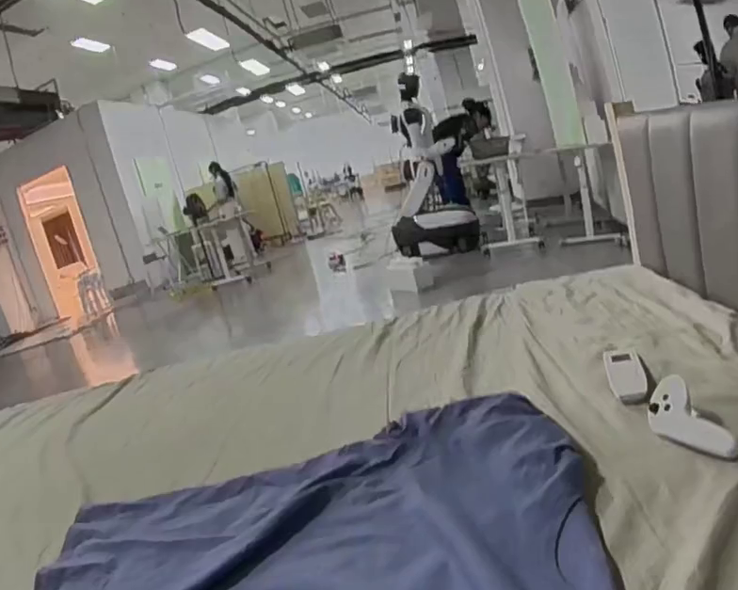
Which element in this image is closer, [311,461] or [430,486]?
[430,486]

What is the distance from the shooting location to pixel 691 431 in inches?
19.53

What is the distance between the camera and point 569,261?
11.145 ft

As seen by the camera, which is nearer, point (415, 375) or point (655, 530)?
point (655, 530)

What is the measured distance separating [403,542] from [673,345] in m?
0.534

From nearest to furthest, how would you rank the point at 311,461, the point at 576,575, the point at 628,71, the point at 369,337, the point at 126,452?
the point at 576,575 → the point at 311,461 → the point at 126,452 → the point at 369,337 → the point at 628,71

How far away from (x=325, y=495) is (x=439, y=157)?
407.4cm

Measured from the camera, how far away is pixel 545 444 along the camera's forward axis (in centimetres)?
53.3

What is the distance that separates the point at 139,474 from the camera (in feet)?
2.359

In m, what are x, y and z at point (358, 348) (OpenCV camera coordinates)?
(-0.021, 0.105, 1.055)

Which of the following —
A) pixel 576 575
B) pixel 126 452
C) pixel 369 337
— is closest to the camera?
pixel 576 575

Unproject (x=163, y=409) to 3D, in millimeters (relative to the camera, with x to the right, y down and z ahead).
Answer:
(-403, 217, 976)

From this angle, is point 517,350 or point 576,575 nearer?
point 576,575

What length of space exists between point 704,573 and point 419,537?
25.9 cm

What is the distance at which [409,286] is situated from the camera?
3.498m

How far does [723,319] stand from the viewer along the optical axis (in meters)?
0.750

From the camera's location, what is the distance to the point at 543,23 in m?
3.894

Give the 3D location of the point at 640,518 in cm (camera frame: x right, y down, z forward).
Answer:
(25.3, 19.0, 41.9)

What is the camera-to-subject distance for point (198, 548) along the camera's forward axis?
511 mm

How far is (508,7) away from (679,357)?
222.85 inches

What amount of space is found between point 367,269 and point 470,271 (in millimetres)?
1204

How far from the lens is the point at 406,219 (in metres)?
4.368

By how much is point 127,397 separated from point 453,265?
3.132 meters
